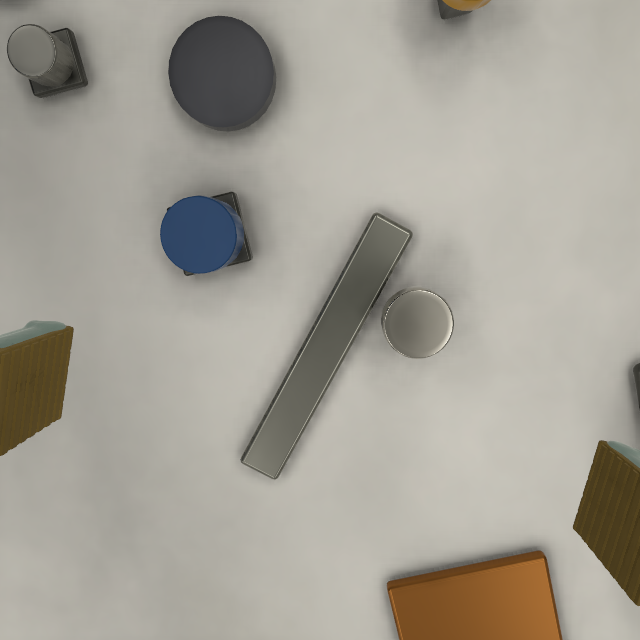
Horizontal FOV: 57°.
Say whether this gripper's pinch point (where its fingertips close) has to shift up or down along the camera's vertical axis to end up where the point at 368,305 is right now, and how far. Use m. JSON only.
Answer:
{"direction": "up", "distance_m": 0.044}

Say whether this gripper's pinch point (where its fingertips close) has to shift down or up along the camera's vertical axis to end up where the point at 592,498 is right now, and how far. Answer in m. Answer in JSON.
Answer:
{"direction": "down", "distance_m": 0.022}

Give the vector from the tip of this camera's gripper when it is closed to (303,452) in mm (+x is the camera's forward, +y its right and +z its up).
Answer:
(162, -12, -45)

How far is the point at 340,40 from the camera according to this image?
0.321 metres

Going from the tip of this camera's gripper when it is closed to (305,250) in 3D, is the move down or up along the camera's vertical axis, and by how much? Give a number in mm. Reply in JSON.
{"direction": "up", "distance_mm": 76}

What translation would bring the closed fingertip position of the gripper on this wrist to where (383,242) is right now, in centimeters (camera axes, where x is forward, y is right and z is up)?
(13.3, 3.4, 8.0)

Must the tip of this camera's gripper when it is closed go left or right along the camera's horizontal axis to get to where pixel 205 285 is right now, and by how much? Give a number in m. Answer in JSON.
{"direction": "left", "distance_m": 0.069}

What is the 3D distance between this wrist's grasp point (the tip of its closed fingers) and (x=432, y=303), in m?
0.121

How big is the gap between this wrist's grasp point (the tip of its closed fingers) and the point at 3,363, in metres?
0.099

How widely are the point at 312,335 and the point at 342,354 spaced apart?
0.021m

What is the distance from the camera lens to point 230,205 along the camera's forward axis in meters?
0.326

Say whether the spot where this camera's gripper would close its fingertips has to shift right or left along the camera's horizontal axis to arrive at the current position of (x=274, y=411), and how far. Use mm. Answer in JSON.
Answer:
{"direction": "left", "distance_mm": 29}

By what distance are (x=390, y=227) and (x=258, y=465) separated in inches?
6.33

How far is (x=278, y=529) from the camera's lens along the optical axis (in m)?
0.368

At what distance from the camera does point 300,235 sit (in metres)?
0.338

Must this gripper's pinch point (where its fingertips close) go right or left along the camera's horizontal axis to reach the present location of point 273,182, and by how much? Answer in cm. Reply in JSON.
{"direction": "left", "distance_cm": 2.9}

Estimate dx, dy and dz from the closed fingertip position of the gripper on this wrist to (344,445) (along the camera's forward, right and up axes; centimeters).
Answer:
(16.1, 1.3, -4.1)

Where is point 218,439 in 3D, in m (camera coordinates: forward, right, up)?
(0.359, -0.062, -0.073)

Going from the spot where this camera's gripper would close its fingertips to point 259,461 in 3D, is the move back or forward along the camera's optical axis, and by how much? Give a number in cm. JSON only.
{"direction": "forward", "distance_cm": 15.6}
